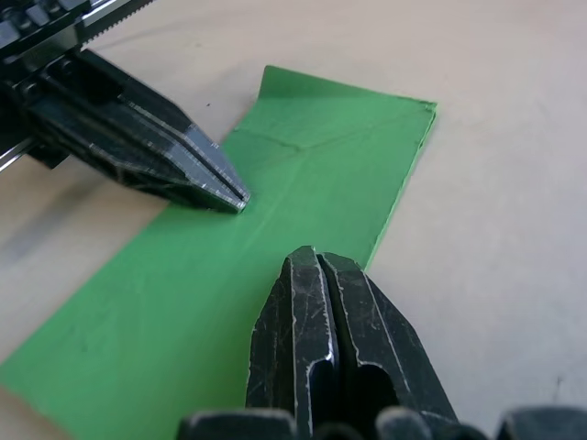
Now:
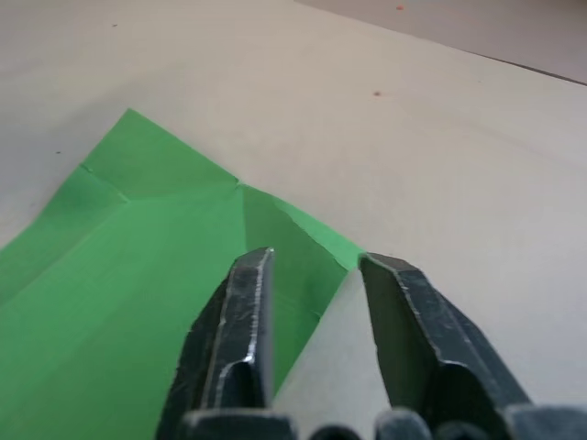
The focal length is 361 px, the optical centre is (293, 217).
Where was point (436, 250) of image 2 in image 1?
out of view
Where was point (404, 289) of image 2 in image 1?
on the gripper
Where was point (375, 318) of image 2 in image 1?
on the gripper
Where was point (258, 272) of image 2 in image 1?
on the gripper
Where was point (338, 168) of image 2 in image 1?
out of view
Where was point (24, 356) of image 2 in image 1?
[169, 377]
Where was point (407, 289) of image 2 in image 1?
on the gripper
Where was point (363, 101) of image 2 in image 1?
out of view
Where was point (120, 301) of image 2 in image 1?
hidden
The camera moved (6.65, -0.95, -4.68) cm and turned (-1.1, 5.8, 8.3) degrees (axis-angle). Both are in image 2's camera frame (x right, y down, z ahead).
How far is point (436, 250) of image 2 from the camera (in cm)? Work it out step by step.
Match in image 1: out of view, so can't triangulate
Depth ≈ 12.2 cm
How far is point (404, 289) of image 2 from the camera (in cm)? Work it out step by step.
Match in image 1: it moves with the camera, so can't triangulate
Depth ≈ 7.3 cm
